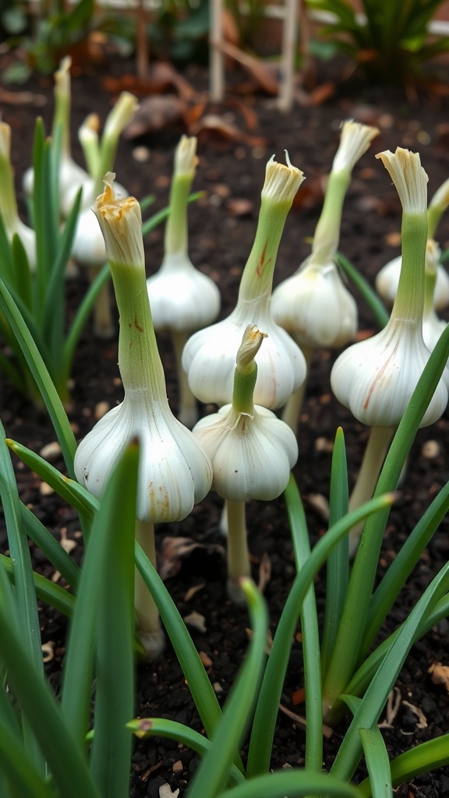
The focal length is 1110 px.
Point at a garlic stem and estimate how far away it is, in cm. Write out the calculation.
Position in the image: (131, 294)
Endpoints: (110, 172), (153, 396)
Size in pixels = sqrt((153 - 110)^2 + (396 - 172)^2) = 228 px
Real size: about 8.3 cm
Distance from the camera = focal length * real size / size in pixels = 1110 * 8.3 / 228 = 40.4 cm
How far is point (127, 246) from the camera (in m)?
0.390
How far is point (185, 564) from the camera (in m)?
0.575
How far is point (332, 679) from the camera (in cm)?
48.5
